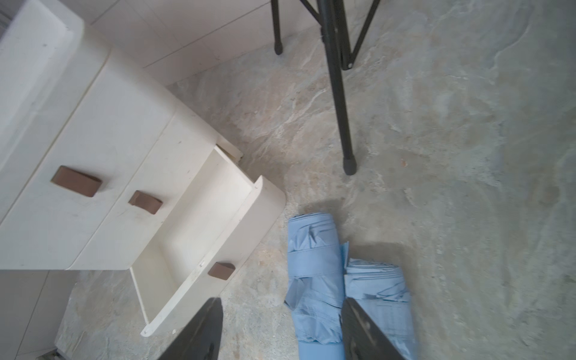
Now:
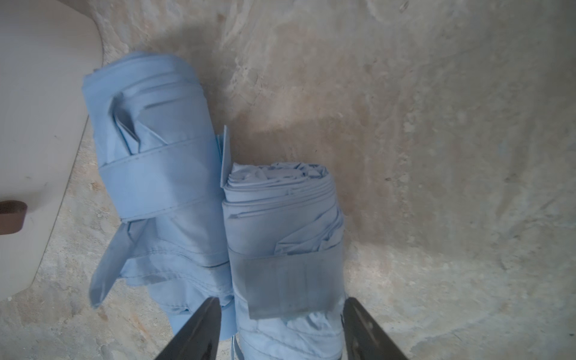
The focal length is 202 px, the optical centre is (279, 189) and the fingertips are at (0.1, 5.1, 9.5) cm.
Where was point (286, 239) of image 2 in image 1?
[381, 292]
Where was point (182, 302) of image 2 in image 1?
[313, 333]
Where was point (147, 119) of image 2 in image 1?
[320, 235]
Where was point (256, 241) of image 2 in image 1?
[366, 291]
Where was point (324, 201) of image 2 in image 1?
[398, 278]
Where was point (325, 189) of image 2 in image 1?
[398, 272]
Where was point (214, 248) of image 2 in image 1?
[340, 297]
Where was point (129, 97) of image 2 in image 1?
[313, 227]
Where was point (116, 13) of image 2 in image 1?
[296, 192]
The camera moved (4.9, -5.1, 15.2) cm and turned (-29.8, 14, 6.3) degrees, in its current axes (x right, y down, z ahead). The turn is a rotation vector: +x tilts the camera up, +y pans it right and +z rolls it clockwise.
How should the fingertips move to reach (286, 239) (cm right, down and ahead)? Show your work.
In image 1: (381, 292)
Lens distortion: small, but non-square pixels can throw off triangulation
Depth ≈ 9.5 cm
Right of the camera ≈ 0.3 cm
Down from the camera ≈ 2.2 cm
Offset = (right, down, depth) − fingertips = (0.3, 2.2, 9.5) − (0.1, 5.1, 9.5) = (0.2, -2.9, 0.0) cm
Between the fingers? no
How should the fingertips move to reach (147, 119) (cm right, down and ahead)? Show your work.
In image 1: (320, 235)
Lens distortion: small
Corrected for the turn = (320, 235) rotated by (29.8, -14, -6.3) degrees = (268, 125)
Parallax in x = 268 − 147 = 121 px
Pixels from centre = 268 − 279 = -11 px
Depth = (focal length × move right − pixels from centre × move ahead) / parallax = (202 × 4.9 − (-11) × 15.2) / 121 = (989.8 − (-167.2)) / 121 = 1157 / 121 = 9.6 cm
Right of the camera ≈ -6.3 cm
Down from the camera ≈ -3.1 cm
Offset = (right, down, depth) − fingertips = (-6.3, -3.1, 9.6) − (0.1, 5.1, 9.5) = (-6.4, -8.2, 0.1) cm
Between the fingers? no
